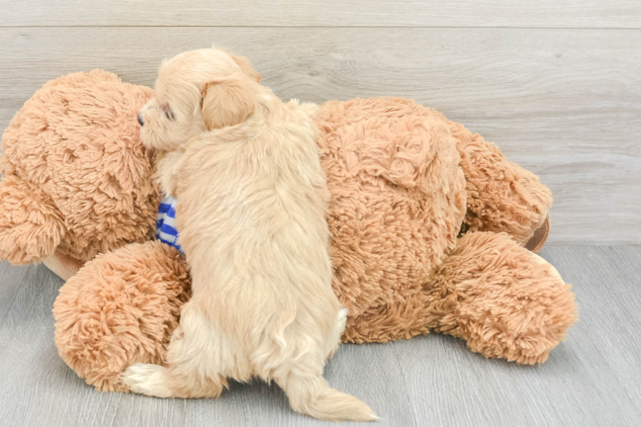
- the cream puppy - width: 9.6 centimetres
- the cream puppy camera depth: 63.3 centimetres
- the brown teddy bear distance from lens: 68.7 centimetres
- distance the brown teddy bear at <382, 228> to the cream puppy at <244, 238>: 11.1 centimetres
